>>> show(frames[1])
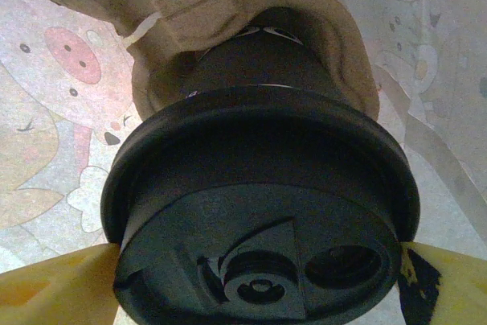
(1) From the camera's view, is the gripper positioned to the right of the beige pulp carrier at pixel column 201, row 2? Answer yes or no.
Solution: yes
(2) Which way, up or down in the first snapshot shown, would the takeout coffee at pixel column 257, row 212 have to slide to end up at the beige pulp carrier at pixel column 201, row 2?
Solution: up
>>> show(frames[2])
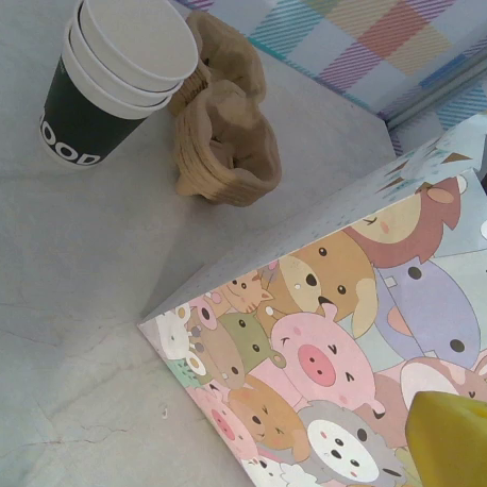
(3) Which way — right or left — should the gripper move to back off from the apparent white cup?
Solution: right
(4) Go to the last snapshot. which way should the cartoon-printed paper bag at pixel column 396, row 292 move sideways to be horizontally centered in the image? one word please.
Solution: left
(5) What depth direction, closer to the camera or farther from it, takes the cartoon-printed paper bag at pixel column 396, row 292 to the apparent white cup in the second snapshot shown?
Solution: farther
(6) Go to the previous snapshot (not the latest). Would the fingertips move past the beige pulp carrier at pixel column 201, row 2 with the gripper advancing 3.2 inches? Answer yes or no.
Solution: yes
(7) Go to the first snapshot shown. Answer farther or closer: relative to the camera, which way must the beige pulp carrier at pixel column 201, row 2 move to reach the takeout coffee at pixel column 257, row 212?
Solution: closer
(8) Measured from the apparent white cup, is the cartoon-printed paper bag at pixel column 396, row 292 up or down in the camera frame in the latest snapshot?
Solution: down
